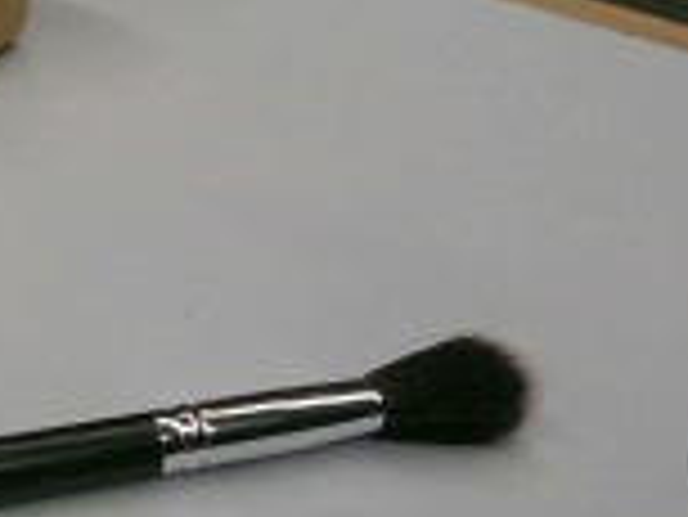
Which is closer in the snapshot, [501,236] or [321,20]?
[501,236]

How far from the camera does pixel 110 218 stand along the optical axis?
0.832ft

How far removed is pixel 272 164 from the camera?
291mm

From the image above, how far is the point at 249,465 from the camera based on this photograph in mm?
196

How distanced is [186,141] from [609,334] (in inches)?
5.02

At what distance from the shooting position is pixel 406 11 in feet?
1.337

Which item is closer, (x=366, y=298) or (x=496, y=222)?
(x=366, y=298)

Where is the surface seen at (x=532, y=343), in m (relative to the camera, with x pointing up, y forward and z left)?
(-0.020, 0.249, -0.043)

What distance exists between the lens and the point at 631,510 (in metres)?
0.212

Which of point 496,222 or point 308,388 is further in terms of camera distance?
point 496,222

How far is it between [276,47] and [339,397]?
0.193 metres

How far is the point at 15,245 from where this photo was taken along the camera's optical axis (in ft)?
0.773

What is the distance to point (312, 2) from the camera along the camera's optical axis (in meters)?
0.399

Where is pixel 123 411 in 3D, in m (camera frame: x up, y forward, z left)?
(-0.032, 0.199, 0.046)

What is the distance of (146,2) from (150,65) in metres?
0.056

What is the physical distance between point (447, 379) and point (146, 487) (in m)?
0.064

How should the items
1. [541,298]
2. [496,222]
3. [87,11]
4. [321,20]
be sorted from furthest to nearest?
1. [321,20]
2. [87,11]
3. [496,222]
4. [541,298]

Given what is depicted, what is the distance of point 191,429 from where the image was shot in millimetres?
184

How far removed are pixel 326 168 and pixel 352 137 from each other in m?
0.023

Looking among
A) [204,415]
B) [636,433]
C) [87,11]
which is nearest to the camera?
[204,415]

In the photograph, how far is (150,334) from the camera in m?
0.221

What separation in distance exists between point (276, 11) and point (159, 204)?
0.148m

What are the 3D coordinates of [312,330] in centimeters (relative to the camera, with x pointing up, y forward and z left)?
(-1.7, 23.5, 0.8)
